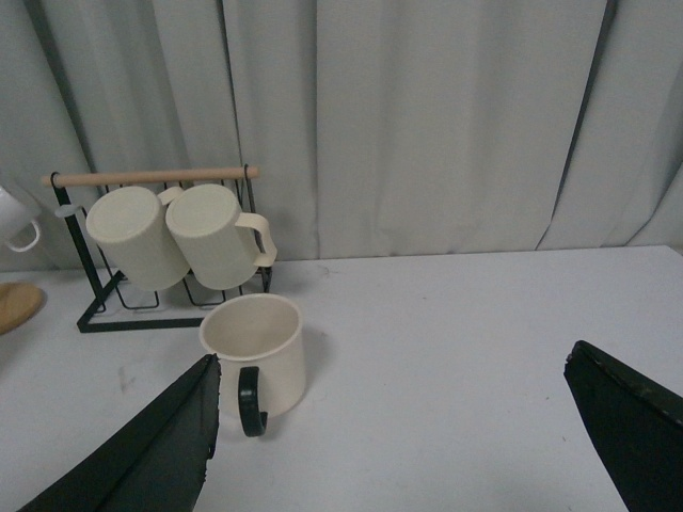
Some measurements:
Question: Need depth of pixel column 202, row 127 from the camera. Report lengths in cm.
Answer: 50.6

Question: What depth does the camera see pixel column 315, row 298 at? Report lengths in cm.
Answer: 56.5

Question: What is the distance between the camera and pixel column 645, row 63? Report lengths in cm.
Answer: 48.6

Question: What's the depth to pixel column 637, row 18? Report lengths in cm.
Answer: 45.9

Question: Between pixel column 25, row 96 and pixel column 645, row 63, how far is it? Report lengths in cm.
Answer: 71.3

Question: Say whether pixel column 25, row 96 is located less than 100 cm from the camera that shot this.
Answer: yes

